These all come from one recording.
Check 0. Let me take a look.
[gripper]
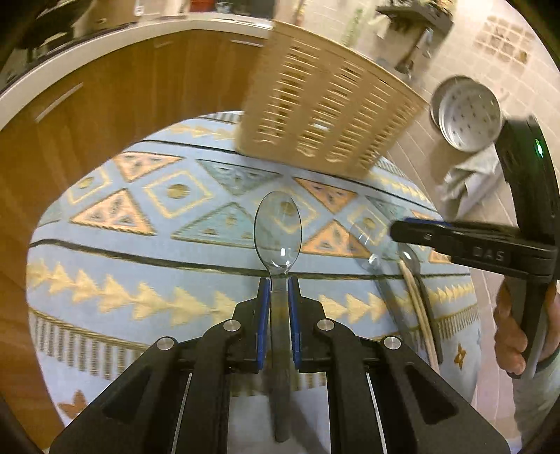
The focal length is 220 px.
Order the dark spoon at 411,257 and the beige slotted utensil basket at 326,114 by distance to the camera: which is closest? The beige slotted utensil basket.
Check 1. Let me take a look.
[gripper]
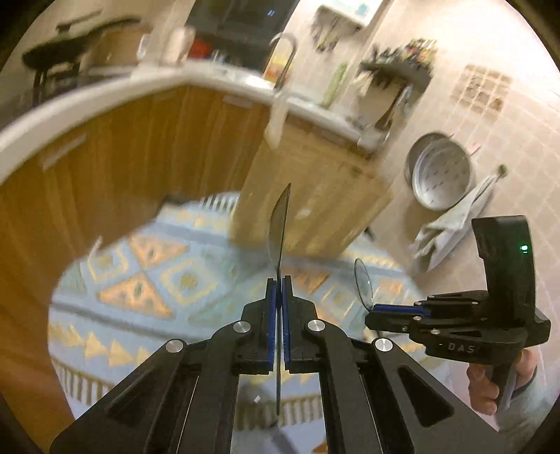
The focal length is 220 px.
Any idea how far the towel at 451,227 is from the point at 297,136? 532 mm.
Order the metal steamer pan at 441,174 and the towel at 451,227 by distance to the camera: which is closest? The towel.
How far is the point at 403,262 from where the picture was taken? 737 mm.
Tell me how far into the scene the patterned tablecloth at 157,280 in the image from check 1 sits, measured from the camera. 200 mm.
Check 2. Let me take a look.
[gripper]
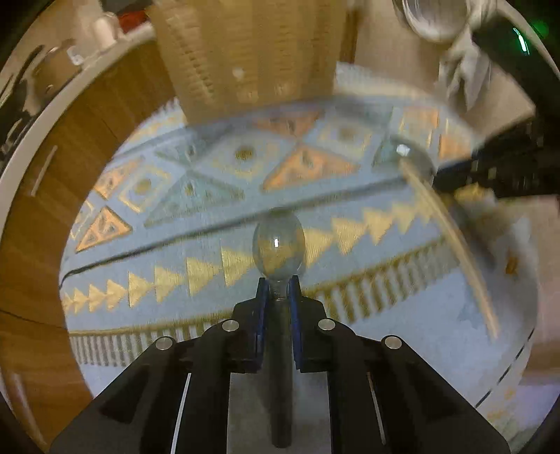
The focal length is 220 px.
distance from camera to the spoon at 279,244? 144 mm.
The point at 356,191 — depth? 165 mm.
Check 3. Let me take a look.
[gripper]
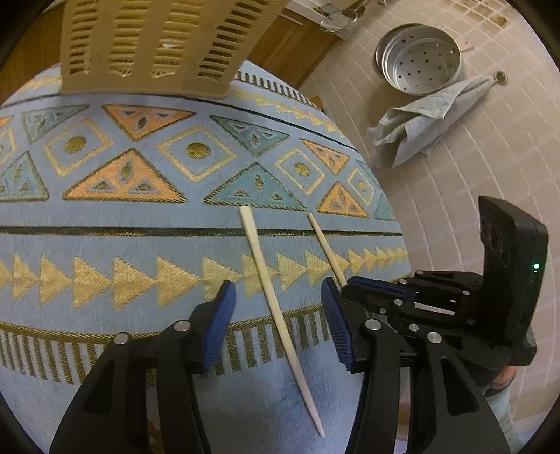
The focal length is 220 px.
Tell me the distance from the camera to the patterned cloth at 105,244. 94 mm.
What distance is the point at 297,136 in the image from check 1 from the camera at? 249 mm.
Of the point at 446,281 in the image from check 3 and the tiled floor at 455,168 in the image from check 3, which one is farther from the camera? The tiled floor at 455,168 in the image from check 3.
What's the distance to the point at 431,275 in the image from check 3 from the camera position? 166 mm.
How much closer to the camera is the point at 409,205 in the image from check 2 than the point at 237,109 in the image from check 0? 799 mm.
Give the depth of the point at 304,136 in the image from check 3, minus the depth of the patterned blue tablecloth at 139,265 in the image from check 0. 101 mm.
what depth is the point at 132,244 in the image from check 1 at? 210 mm.
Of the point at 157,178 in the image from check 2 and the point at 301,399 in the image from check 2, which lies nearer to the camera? The point at 301,399 in the image from check 2.
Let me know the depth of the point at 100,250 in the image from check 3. 91 mm.
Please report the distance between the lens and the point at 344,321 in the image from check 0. 162 mm.
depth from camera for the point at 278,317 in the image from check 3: 136 mm.
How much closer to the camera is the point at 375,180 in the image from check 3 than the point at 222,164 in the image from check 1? 792 mm.
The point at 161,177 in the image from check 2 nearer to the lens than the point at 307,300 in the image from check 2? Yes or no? No.
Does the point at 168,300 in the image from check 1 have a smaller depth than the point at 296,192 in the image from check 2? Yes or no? No.
